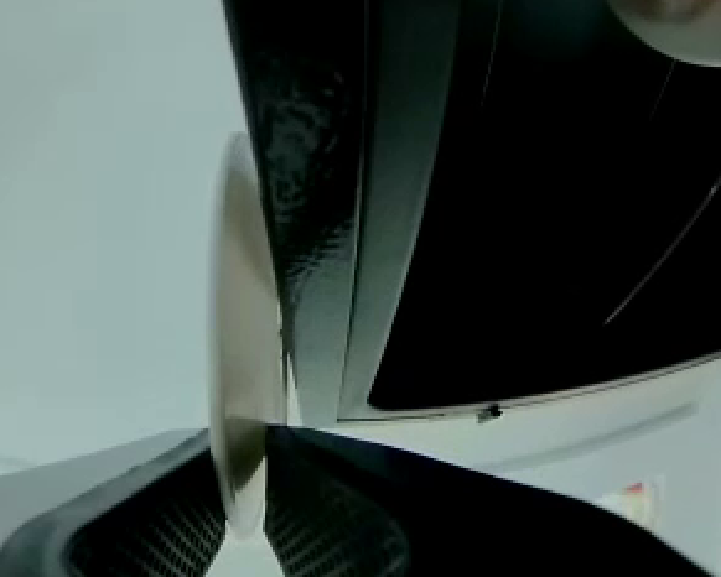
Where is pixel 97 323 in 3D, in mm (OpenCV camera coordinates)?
(-463, 74, 564)

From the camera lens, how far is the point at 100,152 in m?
0.587

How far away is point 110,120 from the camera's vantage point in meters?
0.591

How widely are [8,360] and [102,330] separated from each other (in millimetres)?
245

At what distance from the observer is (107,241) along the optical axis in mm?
578

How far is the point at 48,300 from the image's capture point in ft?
1.819

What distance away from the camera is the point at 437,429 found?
1.999ft

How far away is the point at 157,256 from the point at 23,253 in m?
0.319

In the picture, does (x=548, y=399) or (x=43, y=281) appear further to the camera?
(x=43, y=281)

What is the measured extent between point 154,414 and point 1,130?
2.521 feet

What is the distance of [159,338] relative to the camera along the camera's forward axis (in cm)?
57.6

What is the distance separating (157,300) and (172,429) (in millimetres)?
226

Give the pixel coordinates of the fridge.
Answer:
(506, 110)

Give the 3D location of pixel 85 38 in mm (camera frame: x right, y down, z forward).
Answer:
(-583, -562, 570)

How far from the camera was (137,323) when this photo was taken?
0.573 meters

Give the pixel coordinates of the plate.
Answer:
(236,338)

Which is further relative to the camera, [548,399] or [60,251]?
[60,251]

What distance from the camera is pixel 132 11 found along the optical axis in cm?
55.6
